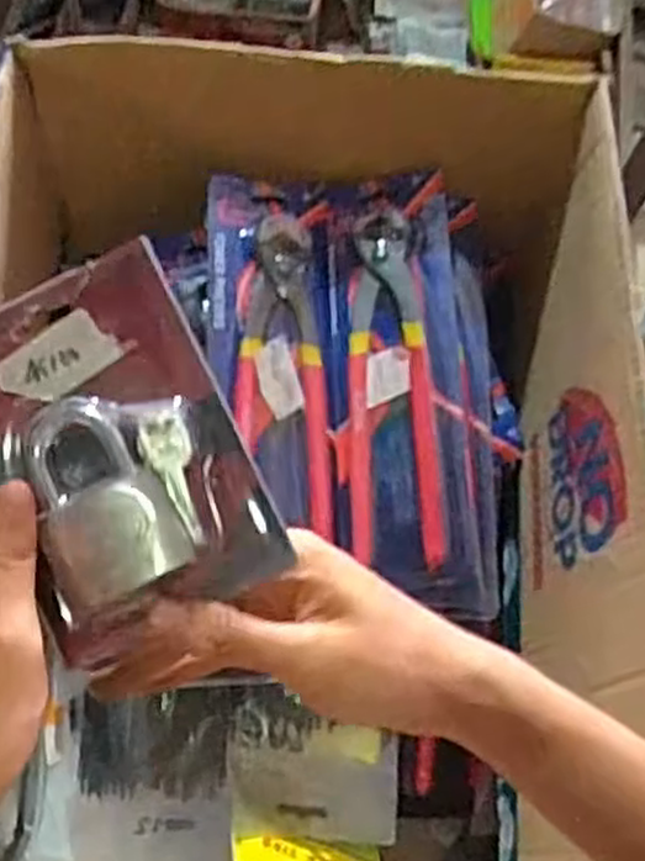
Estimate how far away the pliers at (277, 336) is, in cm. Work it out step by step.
Edge pixels: (270, 185), (289, 524)
Real size parallel to the image plane ~ 19.6 cm
Size in pixels = sqrt((289 - 270)**2 + (524 - 185)**2) = 340 px
Focal length ~ 930 px
Depth = focal length * real size / size in pixels = 930 * 19.6 / 340 = 53.6 cm
